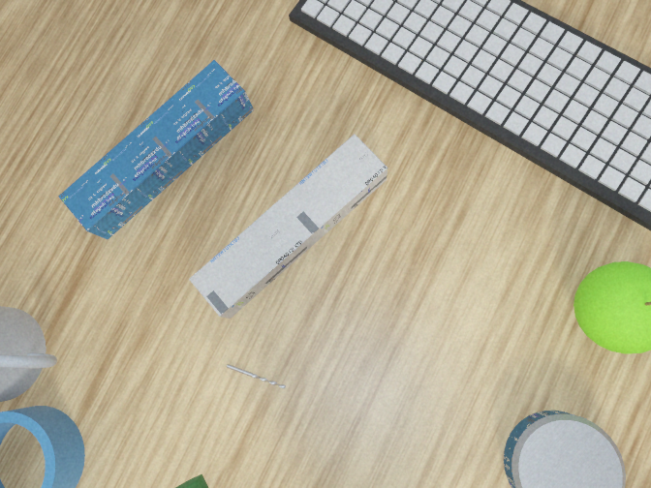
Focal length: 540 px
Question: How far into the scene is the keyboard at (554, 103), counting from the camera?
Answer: The camera is 49.7 centimeters from the keyboard at (554, 103).

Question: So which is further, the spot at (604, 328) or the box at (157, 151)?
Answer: The box at (157, 151) is deeper.

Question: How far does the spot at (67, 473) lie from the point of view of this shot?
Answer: Looks like 45.6 centimeters.

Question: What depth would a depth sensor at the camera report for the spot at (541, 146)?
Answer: Roughly 49.4 centimeters.

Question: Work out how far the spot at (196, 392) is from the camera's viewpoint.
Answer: It's 48.9 centimeters away.

